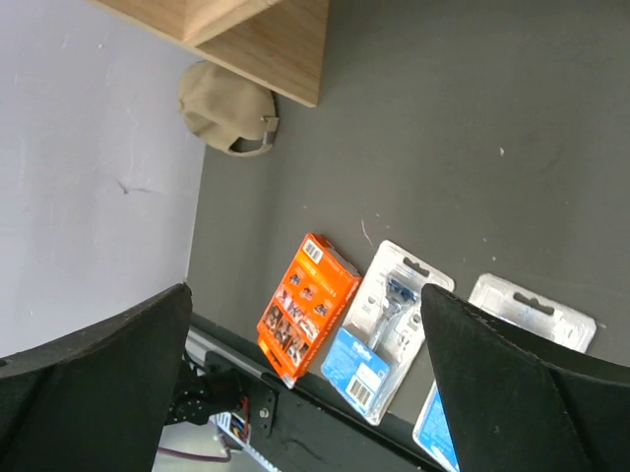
1. If I'm looking through this camera, how far away is the blister pack at column 388, row 329? Reply in plain English.
The blister pack at column 388, row 329 sits about 17.5 inches away.
2. For this image, is the camera closer to the cap at column 228, row 121 or not, when compared with the spot at pixel column 497, row 299? Return a boolean.
False
3. which one is more distant the spot at pixel column 394, row 442 or the spot at pixel column 135, row 355
Reply in plain English.
That's the spot at pixel column 394, row 442.
4. Check the photo: how much farther is the spot at pixel column 151, row 218 than the spot at pixel column 202, row 42? Reply in plain English.
16.0 inches behind.
5. Given 2 inches, is the spot at pixel column 101, row 340 nearer the camera than that? Return a boolean.
False
6. Compute the depth of the spot at pixel column 472, row 270 in camera coordinates. Reply in plain English.
The depth is 15.4 inches.
